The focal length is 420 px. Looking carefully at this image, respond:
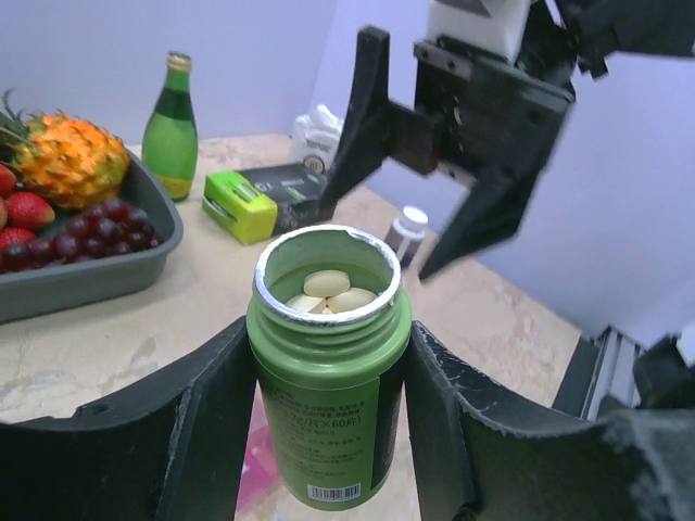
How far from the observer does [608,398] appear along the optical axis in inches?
21.57

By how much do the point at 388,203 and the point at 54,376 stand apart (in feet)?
1.998

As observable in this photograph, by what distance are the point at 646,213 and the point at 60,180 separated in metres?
0.766

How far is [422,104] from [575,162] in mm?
475

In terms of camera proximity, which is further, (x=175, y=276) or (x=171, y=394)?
(x=175, y=276)

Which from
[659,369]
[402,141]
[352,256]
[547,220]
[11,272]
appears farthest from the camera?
[547,220]

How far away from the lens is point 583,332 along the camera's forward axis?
72.7 cm

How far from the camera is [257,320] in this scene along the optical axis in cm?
11.7

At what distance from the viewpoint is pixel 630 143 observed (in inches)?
24.02

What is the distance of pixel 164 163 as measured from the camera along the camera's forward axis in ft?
1.759

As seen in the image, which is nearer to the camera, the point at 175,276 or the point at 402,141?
the point at 402,141

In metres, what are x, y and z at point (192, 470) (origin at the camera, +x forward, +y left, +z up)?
(0.086, 0.033, -0.043)

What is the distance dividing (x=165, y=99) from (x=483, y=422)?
55.6cm

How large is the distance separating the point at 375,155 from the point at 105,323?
29.0cm

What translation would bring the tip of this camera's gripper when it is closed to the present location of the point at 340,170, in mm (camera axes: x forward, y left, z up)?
(149, 2, 90)

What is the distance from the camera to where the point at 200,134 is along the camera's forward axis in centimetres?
75.5

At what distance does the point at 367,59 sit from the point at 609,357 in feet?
1.933

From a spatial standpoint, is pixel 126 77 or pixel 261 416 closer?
pixel 261 416

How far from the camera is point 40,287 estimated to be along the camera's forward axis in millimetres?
342

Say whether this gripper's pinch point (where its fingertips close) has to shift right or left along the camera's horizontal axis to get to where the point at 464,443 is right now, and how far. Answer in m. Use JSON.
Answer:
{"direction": "right", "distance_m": 0.026}

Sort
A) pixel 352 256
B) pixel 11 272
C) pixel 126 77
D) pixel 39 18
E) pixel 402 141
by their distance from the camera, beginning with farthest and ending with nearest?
pixel 126 77
pixel 39 18
pixel 11 272
pixel 402 141
pixel 352 256

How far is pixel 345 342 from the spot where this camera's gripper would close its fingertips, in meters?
0.042

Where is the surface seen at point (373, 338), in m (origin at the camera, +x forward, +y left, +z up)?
(0.110, -0.005, -0.019)

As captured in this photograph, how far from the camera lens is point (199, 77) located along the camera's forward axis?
2.266 feet

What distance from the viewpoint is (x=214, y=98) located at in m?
0.736

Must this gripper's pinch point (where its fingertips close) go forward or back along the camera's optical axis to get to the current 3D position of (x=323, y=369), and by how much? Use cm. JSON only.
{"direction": "back", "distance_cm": 4.0}

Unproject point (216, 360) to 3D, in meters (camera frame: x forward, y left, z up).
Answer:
(0.105, 0.034, -0.024)
